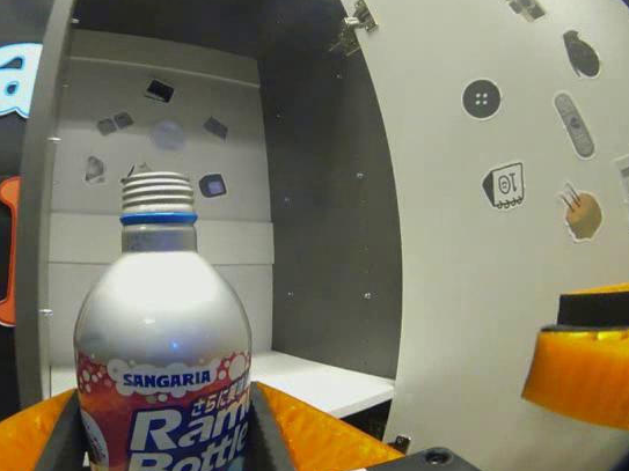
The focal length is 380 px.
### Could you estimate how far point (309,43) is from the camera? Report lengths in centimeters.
Approximately 53.1 cm.

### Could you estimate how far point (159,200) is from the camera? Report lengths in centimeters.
Approximately 10.6 cm.

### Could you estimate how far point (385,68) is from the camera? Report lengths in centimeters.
Approximately 41.0 cm.

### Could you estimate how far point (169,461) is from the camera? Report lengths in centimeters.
Approximately 8.5 cm.

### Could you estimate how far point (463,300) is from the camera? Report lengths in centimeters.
Approximately 33.6 cm.

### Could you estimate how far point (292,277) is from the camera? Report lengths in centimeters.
Approximately 57.7 cm.

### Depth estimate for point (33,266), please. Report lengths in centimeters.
Roughly 16.8 cm.

